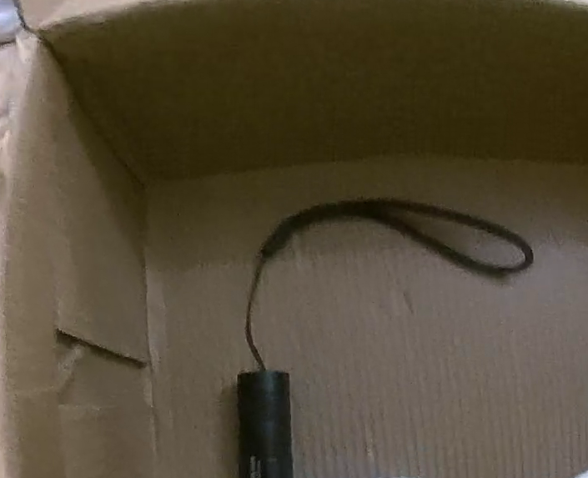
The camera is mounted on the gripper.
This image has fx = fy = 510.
Q1. What's the z-distance of the spot at pixel <257, 307> from the camera (mm)? Reply in plain English.
A1. 201 mm or so.

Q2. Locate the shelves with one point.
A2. The camera can't see the shelves from here.

Q3. Point to an open cardboard box, then give the depth in mm.
A3. <78, 331>, 135 mm

